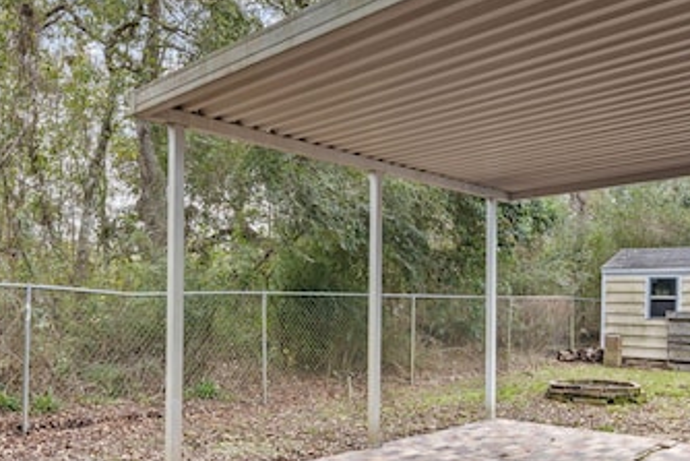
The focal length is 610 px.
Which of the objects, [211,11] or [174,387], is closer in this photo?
[174,387]

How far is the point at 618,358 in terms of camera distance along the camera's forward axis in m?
10.3

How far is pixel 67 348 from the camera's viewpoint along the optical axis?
608cm

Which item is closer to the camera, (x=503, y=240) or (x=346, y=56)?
(x=346, y=56)

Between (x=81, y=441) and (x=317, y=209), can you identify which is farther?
(x=317, y=209)

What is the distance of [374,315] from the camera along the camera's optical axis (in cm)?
465

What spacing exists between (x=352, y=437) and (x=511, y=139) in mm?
2728

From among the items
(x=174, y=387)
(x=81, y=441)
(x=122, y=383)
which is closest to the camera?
(x=174, y=387)

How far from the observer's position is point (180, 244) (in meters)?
3.53

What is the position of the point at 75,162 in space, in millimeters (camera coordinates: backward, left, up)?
(-8221, 3561, 862)

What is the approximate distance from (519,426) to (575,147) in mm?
2511

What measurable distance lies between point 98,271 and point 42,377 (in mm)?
1876

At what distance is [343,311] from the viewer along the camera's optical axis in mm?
7634

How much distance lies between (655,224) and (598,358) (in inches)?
171

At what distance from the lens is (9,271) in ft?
22.9

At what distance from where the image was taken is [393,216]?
7.90 metres

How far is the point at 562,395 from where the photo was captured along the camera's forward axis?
7.00m

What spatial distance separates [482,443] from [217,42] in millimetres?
5026

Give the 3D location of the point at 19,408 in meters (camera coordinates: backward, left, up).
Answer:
(-5.32, 2.91, -1.60)

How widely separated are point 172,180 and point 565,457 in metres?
3.26

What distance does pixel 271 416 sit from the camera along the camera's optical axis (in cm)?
585

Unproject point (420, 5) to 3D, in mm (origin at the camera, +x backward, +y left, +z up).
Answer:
(-2338, -278, 813)

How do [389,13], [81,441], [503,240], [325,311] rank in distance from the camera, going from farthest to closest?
1. [503,240]
2. [325,311]
3. [81,441]
4. [389,13]
